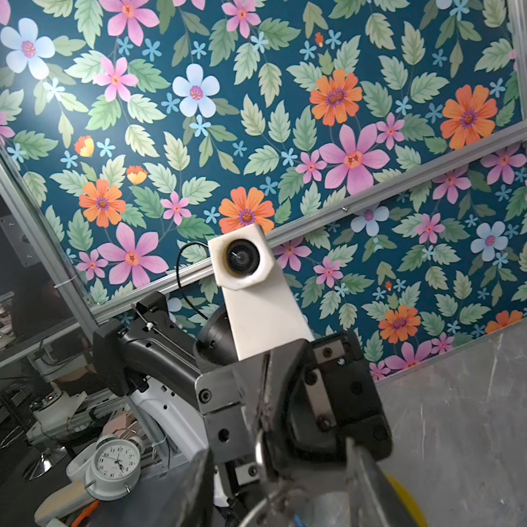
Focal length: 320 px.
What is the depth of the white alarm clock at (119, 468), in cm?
67.0
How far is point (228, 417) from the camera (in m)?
0.189
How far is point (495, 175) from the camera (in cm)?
72.0
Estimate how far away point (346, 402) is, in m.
0.185
